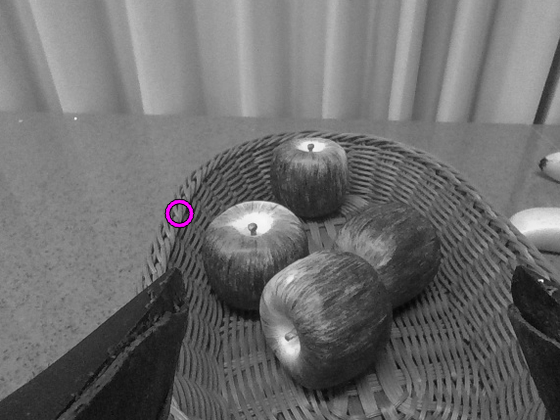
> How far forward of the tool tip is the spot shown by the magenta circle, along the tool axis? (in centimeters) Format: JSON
{"estimate_cm": 15.5}
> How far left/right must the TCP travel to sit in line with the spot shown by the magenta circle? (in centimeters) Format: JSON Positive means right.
{"right_cm": -9.9}
